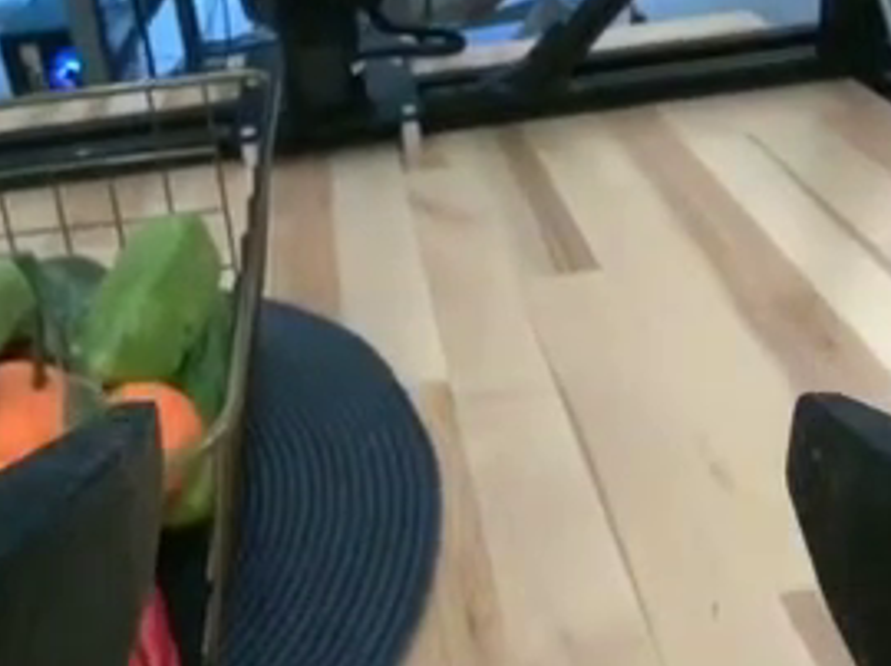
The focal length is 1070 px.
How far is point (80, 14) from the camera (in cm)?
203.8
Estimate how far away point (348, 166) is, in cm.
70.1
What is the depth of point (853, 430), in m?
0.094
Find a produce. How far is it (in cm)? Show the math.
Location: (143, 321)
Edge pixels: (110, 274), (199, 331)
Size in pixels = sqrt((199 - 110)^2 + (331 - 274)^2) = 106 px
Physical size ≈ 4.1 cm
Depth = focal length * physical size / size in pixels = 1070 * 4.1 / 106 = 41.4 cm
